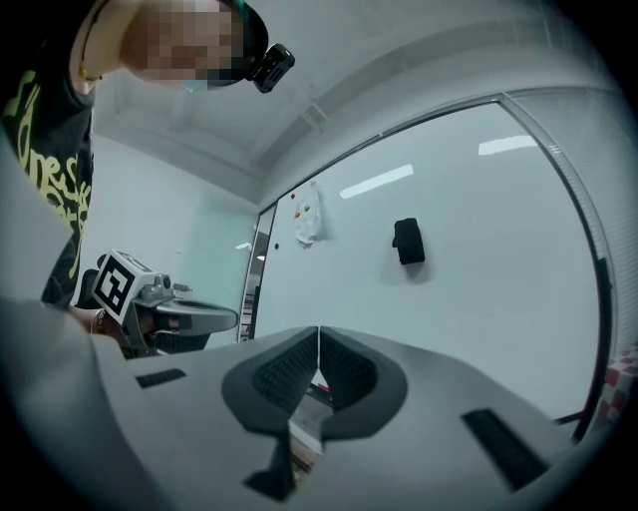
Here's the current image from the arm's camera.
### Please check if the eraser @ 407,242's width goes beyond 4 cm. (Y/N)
Y.

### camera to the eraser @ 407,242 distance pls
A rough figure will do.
Approximately 32 cm.

